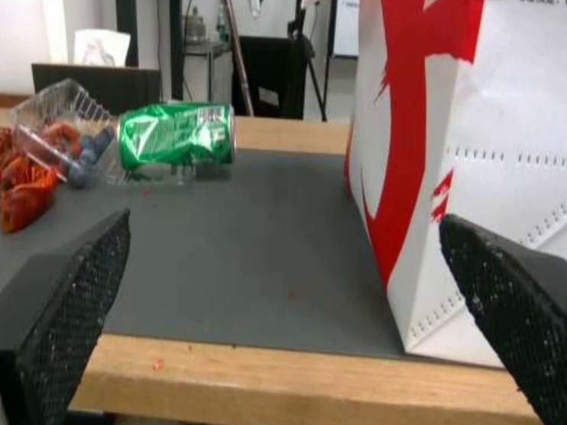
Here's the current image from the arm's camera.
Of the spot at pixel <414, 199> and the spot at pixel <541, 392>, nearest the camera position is the spot at pixel <541, 392>.
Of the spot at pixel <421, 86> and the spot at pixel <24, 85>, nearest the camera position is the spot at pixel <421, 86>.
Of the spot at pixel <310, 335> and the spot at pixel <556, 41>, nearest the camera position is the spot at pixel <556, 41>.
